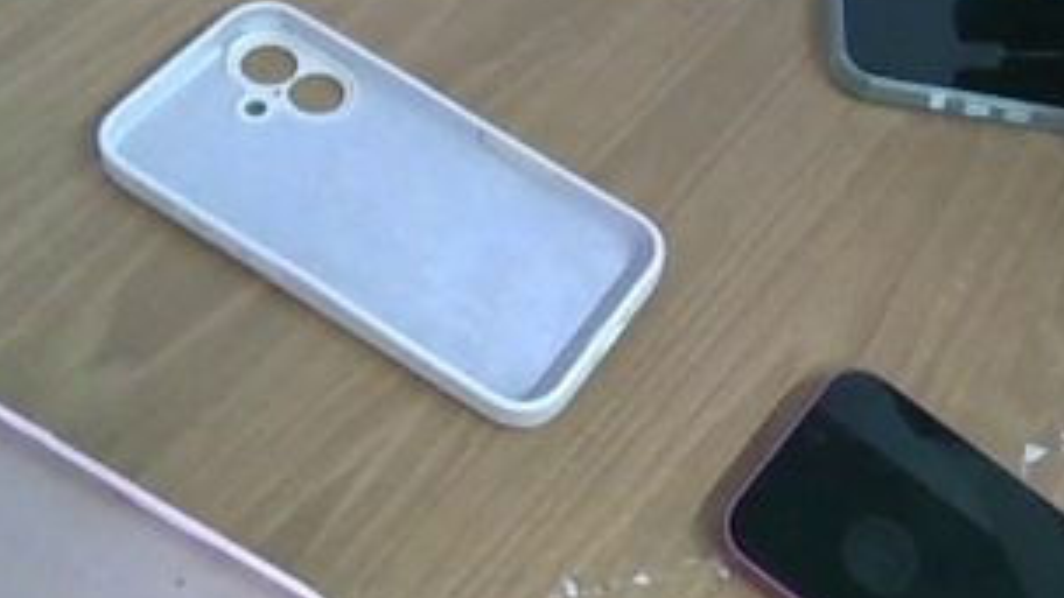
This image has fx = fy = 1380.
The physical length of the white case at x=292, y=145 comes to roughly 15.3 cm.
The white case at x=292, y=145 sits 39.5 cm from the camera.
